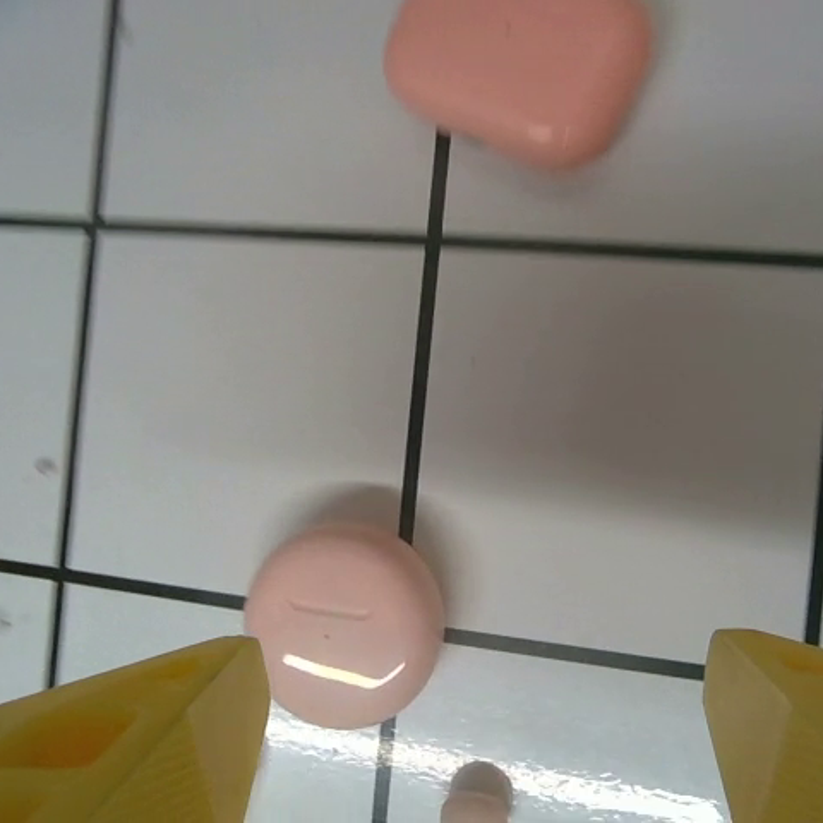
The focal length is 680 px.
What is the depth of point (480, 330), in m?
0.17
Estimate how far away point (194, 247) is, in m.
0.19
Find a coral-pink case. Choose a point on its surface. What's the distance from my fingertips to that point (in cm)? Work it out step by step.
Where the fingertips would meet: pixel (484, 668), depth ≈ 9.3 cm
Coral-pink case: pixel (535, 78), depth ≈ 15.1 cm
Forward = object depth − fingertip depth = 15.1 − 9.3 = 5.8 cm
Right of the fingertips ≈ 1.3 cm
Down from the fingertips ≈ -11.1 cm
Distance = √(forward² + right² + down²) = √(5.8² + 1.3² + (-11.1)²) = 12.6 cm
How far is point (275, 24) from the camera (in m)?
0.18
